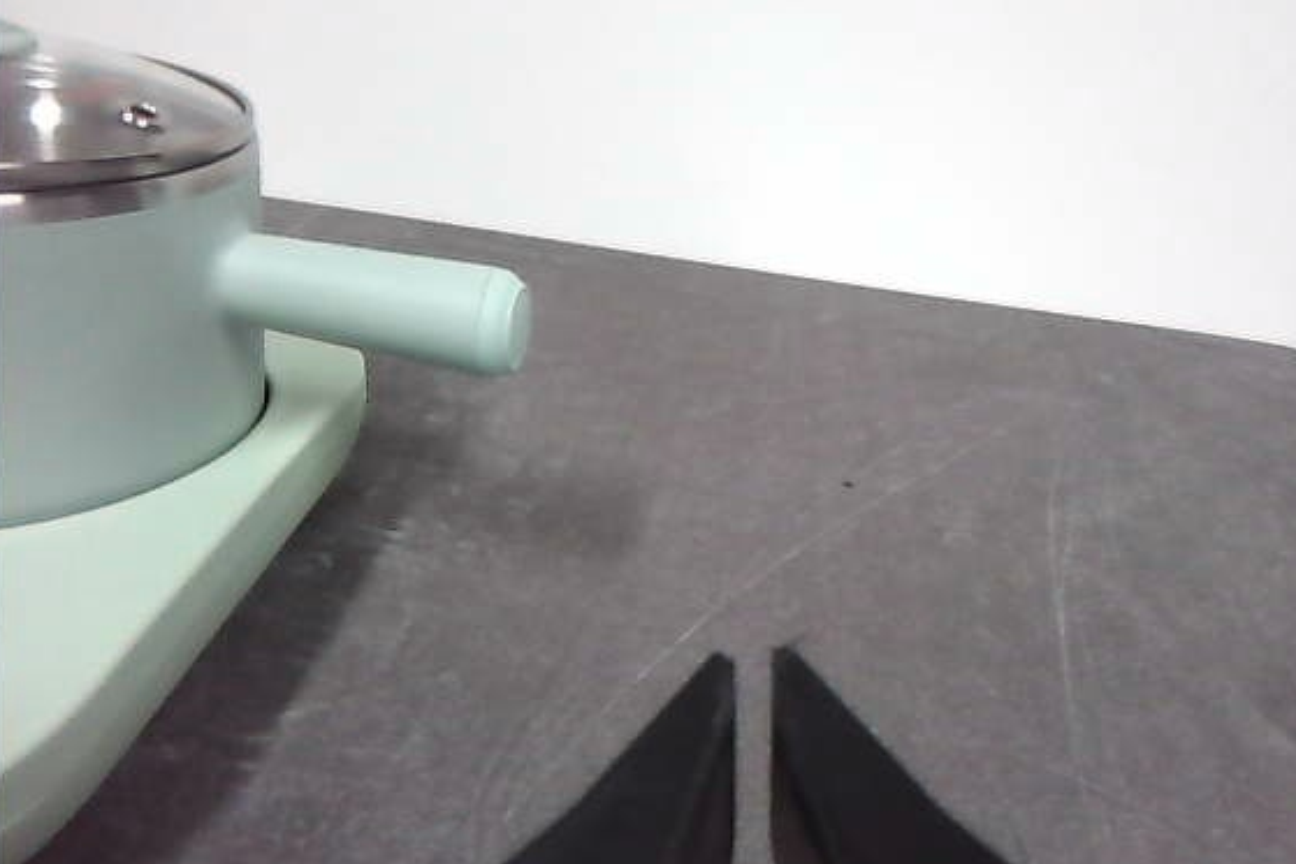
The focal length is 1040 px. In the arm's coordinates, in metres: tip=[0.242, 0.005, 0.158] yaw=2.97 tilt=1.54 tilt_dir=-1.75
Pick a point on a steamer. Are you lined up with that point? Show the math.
Steamer: at (93, 337)
Where the gripper would land, going straight down: below the picture
Gap right in the picture ≈ -0.164 m
Gap up in the picture ≈ 0.152 m
Picture right, in the arm's axes = (cos(yaw), sin(yaw)) = (cos(2.97), sin(2.97)) = (-0.985, 0.171)
Picture up, in the arm's axes = (-sin(yaw), cos(yaw)) = (-0.171, -0.985)
Move = gap right × picture right + gap up × picture up = -0.164 × (-0.985, 0.171) + 0.152 × (-0.171, -0.985) = (0.136, -0.178) m
New position = tip + move = (0.242, 0.005) + (0.136, -0.178) = (0.378, -0.173) m
Distance to move = √(0.136² + (-0.178)²) = 0.224 m
Lined up (within 0.02 m)? 0.224 ≥ 0.02, so no
